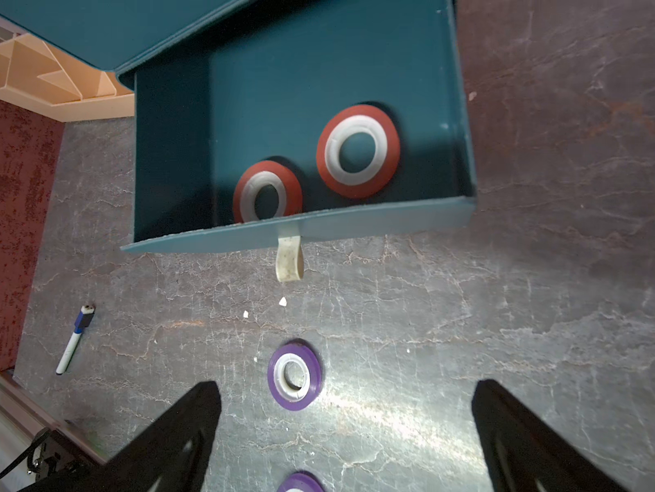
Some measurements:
* **depth reading for the spot at column 625, row 127:** 175mm
* **the spot at column 611, row 181 to the spot at column 378, row 171 dist:** 164mm
* **lens-to-spot at column 378, row 171 distance:** 158mm
* **distance camera to the spot at column 457, row 395:** 207mm
* **the spot at column 611, row 181 camera distance:** 176mm
